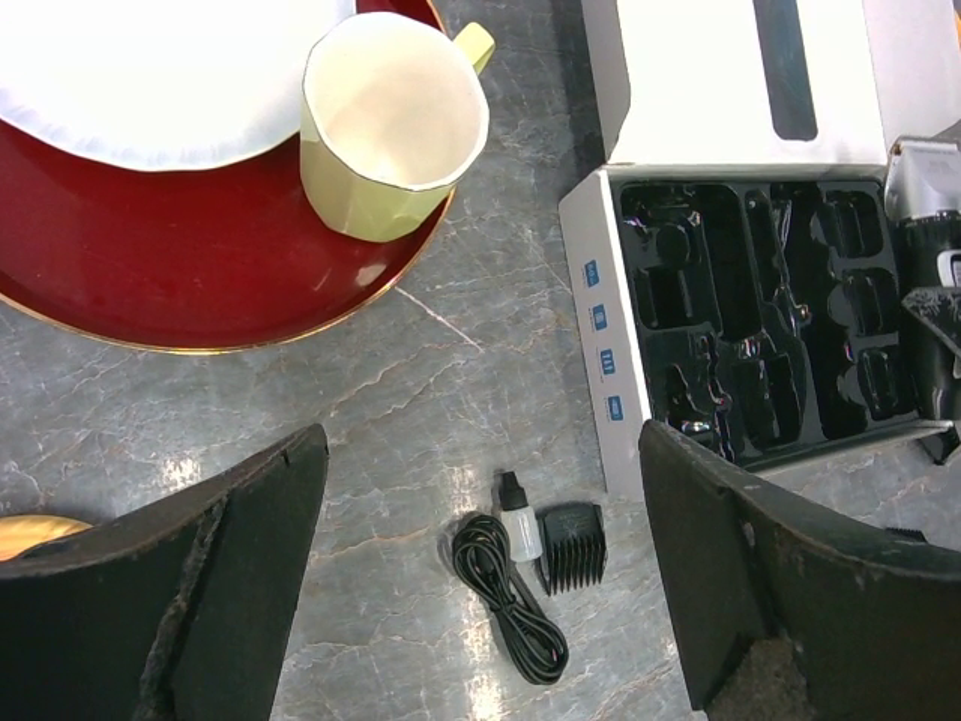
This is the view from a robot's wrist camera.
Query: left or right: which way should the box at 698,111 move to be centred horizontally in the shot?
Result: Left
Query: Direction check: does moving the small bottle to the box at 698,111 mean going left or right in the image?
Result: Right
Query: Gripper fingertips to the black comb attachment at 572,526, straight line: more than 10 cm? (Y/N)
Result: Y
